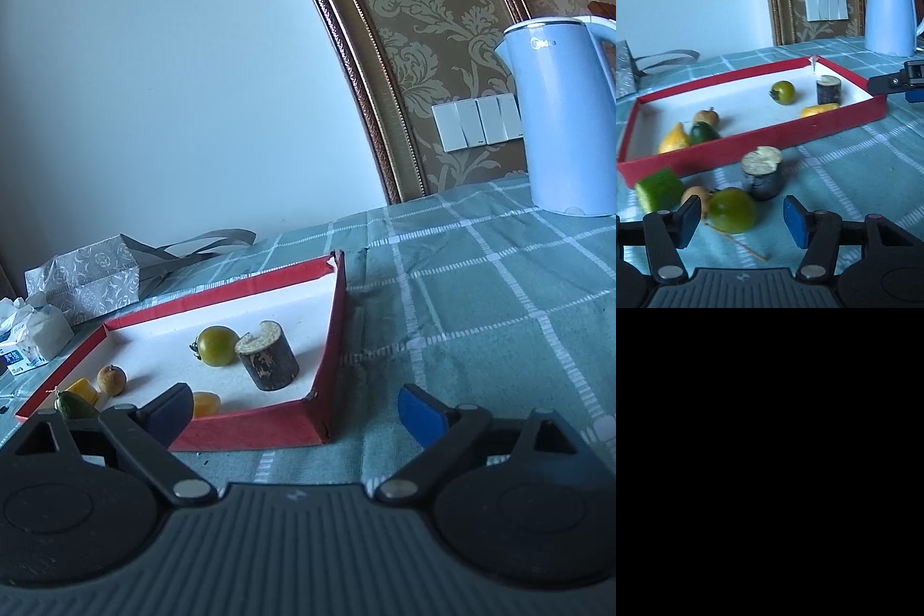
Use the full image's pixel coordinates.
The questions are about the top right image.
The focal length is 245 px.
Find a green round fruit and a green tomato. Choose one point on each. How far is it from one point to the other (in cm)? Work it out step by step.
Green round fruit: pixel (732, 211), depth ≈ 16.1 cm
Green tomato: pixel (783, 91), depth ≈ 31.8 cm
Gap across the image ≈ 13.0 cm
Depth gap = 31.8 - 16.1 = 15.7 cm
Distance = √(gap across the image² + depth gap²) = √(13.0² + 15.7²) = 20.4 cm
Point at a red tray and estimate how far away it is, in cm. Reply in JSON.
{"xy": [752, 139], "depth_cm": 23.0}
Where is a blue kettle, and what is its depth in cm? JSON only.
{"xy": [893, 12], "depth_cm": 46.4}
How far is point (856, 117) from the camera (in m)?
0.257
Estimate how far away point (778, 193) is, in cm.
20.2
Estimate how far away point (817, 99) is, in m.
0.335
